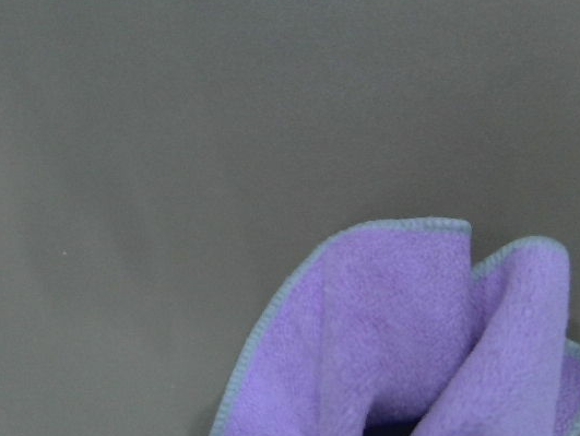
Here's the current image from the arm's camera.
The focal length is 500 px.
[request] Give me the depth of the spot at 507,85. (Unit: centimetres) Roughly is fine. Tell me briefly.
[reply] Somewhere near 19 cm.
[request] How distant is the spot at 144,416 from the spot at 129,225, in centimetres? Roughly is fine. Tell me briefly.
[reply] Just about 8 cm.
[request] Depth of the spot at 144,416 from the viewer, in centimetres? Roughly is fine. Tell me briefly.
[reply] Looks like 22 cm.
[request] depth check: the spot at 129,225 vs the spot at 471,317, which is farther
Tell me briefly.
[reply] Probably the spot at 129,225.
[request] What is the distance between the camera and the spot at 332,167, in centimetres? Roughly is fine. Answer in a sentence.
[reply] The spot at 332,167 sits about 20 cm away.
[request] Tell me the distance between the camera and the spot at 74,57. (Unit: centimetres) Roughly is fine. Tell me briefly.
[reply] 20 cm from the camera.
[request] Find the distance between the spot at 391,119 and the camera. (Unit: centimetres) Roughly is fine. Tell me briefly.
[reply] Roughly 19 cm from the viewpoint.
